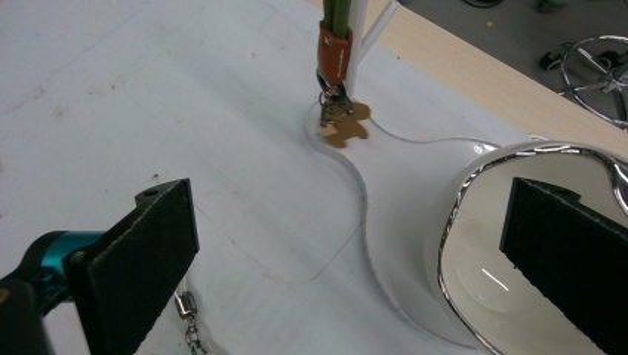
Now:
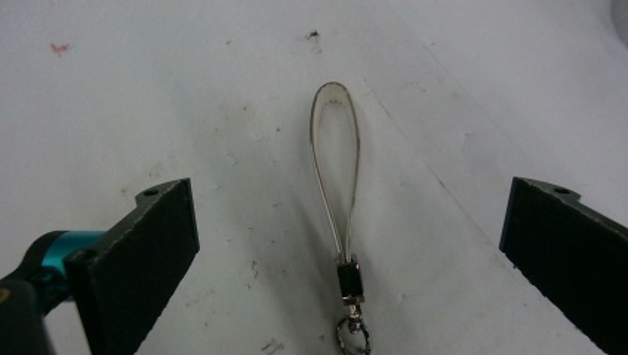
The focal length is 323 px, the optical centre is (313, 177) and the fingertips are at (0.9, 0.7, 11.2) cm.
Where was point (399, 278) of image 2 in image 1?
[216, 297]
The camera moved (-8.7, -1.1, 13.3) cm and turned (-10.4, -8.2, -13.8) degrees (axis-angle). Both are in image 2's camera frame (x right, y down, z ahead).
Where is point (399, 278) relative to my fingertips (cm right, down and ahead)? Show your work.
Match in image 1: (216, 297)
Lens distortion: small
Without the rotation = (216, 297) rotated by (10.4, 8.2, 13.8) degrees = (250, 212)
Shift in x = 250 - 399 = -149 px
Pixels from centre = 250 - 313 = -63 px
Depth = (focal length · move right - pixels from centre · move ahead) / shift = (323 · (-8.7) - (-63) · 13.3) / (-149) = (-2810.1 - (-837.9)) / (-149) = -1972.2 / (-149) = 13.2 cm
Right of the camera = (x - centre x) · depth / focal length = (399 - 313) · 13.2 / 323 = 3.5 cm
Down from the camera = (y - centre y) · depth / focal length = (278 - 177) · 13.2 / 323 = 4.1 cm
Offset = (right, down, depth) - fingertips = (3.5, 4.1, 13.2) - (0.9, 0.7, 11.2) = (2.6, 3.4, 2.0) cm
Between the fingers? no
